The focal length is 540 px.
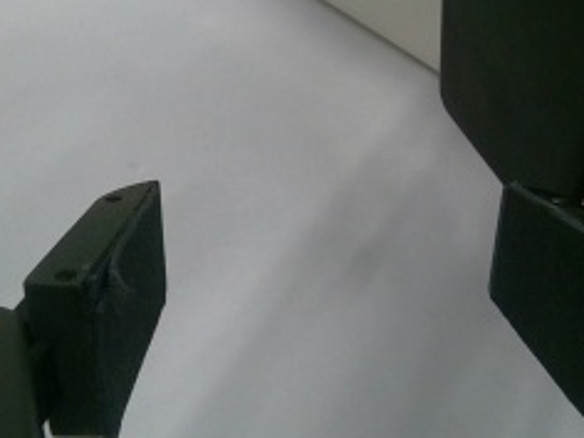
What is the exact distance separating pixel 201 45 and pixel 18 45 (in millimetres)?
91

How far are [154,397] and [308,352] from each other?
0.201 ft

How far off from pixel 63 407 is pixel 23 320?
13 mm

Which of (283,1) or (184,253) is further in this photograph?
(283,1)

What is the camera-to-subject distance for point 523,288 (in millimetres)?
101

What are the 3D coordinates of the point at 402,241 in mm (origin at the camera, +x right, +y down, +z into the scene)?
(52, 11, 259)

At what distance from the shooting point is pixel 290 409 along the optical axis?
19.8 cm

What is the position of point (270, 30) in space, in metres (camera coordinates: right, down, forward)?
(-0.012, -0.110, 0.313)

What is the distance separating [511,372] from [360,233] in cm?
8.9

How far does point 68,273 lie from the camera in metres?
0.07

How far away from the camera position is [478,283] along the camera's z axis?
260 mm

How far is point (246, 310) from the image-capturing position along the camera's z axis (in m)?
0.21

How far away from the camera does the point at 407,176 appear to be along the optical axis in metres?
0.28

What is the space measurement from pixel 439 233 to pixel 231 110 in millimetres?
121

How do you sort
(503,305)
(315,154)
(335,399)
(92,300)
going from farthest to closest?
(315,154) → (335,399) → (503,305) → (92,300)

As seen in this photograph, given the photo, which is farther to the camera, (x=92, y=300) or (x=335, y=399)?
(x=335, y=399)

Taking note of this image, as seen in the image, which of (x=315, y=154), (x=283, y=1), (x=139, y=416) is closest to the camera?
(x=139, y=416)

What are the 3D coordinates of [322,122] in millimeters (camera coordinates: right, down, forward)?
(16, -51, 285)

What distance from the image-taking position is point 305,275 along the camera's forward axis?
231 mm

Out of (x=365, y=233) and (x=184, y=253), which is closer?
(x=184, y=253)

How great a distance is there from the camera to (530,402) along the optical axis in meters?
0.23

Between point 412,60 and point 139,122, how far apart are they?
0.18m

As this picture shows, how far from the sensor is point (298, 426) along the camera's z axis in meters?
0.20
